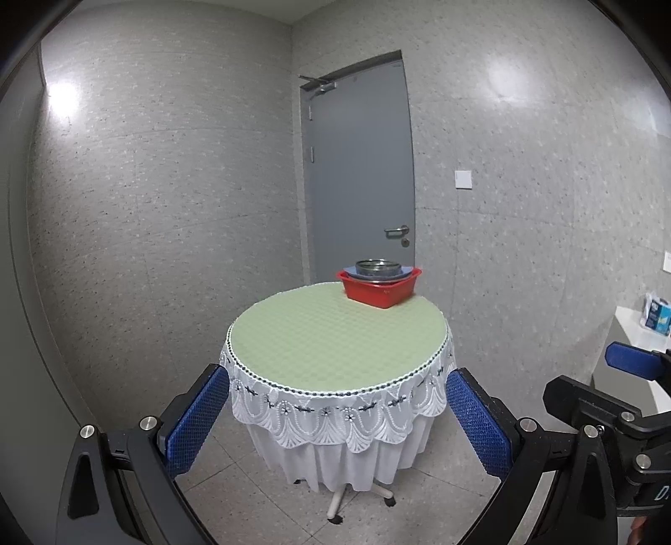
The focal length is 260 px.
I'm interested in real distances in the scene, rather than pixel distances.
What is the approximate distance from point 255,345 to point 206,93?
1615 mm

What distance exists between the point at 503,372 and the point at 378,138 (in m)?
1.546

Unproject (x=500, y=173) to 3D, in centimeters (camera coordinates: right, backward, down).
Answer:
(77.5, -97.9, -55.6)

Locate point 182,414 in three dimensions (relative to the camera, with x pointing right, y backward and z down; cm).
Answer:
(-5.3, -7.1, 4.2)

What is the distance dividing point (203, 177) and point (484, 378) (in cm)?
206.2

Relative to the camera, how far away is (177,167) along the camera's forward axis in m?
1.193

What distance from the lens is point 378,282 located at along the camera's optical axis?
2.473 ft

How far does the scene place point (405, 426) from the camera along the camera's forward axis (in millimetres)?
487

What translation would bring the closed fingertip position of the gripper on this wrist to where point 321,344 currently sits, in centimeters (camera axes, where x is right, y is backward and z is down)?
(-3.7, -49.4, 9.5)

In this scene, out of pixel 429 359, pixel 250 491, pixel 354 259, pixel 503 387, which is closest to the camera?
pixel 429 359

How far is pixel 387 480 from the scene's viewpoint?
0.609 meters

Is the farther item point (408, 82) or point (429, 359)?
point (408, 82)

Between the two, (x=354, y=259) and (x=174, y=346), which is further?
(x=354, y=259)

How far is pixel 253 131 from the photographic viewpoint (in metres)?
1.496

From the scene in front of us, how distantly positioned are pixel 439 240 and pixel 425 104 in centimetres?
76.6

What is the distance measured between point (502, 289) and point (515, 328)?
0.748 ft

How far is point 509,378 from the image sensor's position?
120.3cm

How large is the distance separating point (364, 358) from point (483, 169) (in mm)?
1087

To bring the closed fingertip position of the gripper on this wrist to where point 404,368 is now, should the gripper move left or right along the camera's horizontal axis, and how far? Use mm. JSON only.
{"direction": "right", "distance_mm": 140}

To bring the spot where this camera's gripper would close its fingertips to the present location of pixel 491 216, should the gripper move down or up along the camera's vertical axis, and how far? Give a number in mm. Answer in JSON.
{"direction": "up", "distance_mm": 393}

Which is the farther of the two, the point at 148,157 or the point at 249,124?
the point at 249,124

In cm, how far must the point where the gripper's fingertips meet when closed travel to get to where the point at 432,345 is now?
50.7

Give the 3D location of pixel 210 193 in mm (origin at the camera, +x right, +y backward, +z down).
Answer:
(-769, -1394, -594)

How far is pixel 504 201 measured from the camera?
101.4cm

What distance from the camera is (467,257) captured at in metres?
1.233

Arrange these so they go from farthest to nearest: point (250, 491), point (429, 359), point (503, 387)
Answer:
1. point (503, 387)
2. point (250, 491)
3. point (429, 359)

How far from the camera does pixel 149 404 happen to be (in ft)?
4.077
